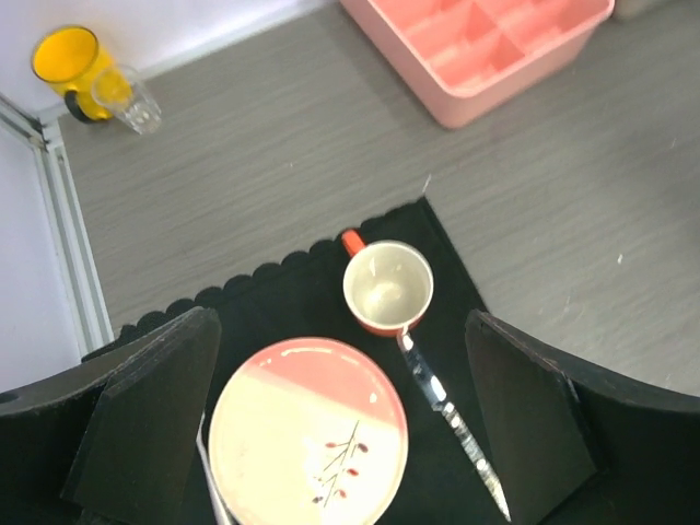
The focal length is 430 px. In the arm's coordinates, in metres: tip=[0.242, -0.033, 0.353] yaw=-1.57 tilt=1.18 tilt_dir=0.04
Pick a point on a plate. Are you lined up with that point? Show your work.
Plate: pixel (310, 432)
Spot straight below the gripper: (374, 370)
Offset right in the image ≈ -0.069 m
Offset up in the image ≈ -0.064 m
Image right, in the arm's axes = (cos(yaw), sin(yaw)) = (cos(-1.57), sin(-1.57)) = (0.001, -1.000)
Image up, in the arm's axes = (-sin(yaw), cos(yaw)) = (1.000, 0.001)
Move = offset right × image right + offset up × image up = -0.069 × (0.001, -1.000) + (-0.064) × (1.000, 0.001) = (-0.064, 0.069) m
Goal = tip + move = (0.242, -0.033) + (-0.064, 0.069) = (0.178, 0.036) m
Length of the move = √((-0.064)² + 0.069²) = 0.094 m
Lined up (within 0.02 m)? 0.094 ≥ 0.02, so no
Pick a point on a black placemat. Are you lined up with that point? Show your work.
Black placemat: pixel (288, 300)
Spot straight below the gripper: (374, 370)
Offset right in the image ≈ -0.099 m
Offset up in the image ≈ 0.081 m
Image right, in the arm's axes = (cos(yaw), sin(yaw)) = (cos(-1.57), sin(-1.57)) = (0.001, -1.000)
Image up, in the arm's axes = (-sin(yaw), cos(yaw)) = (1.000, 0.001)
Move = offset right × image right + offset up × image up = -0.099 × (0.001, -1.000) + 0.081 × (1.000, 0.001) = (0.081, 0.099) m
Goal = tip + move = (0.242, -0.033) + (0.081, 0.099) = (0.323, 0.066) m
Length of the move = √(0.081² + 0.099²) = 0.128 m
Lined up (within 0.02 m)? 0.128 ≥ 0.02, so no
